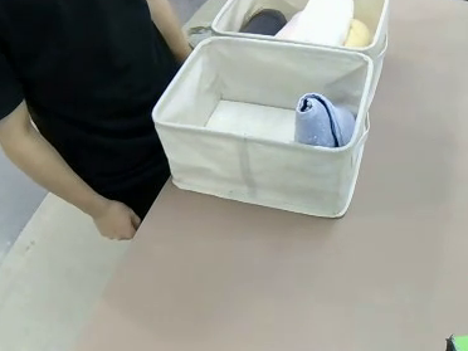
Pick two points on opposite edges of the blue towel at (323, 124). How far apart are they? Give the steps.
Actual size ≈ 6.1 cm
Edge pixels: (320, 147), (328, 99)
Size in pixels = √((328 - 320)² + (147 - 99)²) = 49 px
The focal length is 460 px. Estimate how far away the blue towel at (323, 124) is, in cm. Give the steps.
Distance from the camera = focal length · actual size / size in pixels = 460 · 6.1 / 49 = 57.3 cm
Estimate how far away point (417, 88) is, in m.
0.810
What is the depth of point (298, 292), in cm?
60.2
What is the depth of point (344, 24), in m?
0.748
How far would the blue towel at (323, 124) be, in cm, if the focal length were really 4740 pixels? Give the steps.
Distance from the camera = focal length · actual size / size in pixels = 4740 · 6.1 / 49 = 590.1 cm
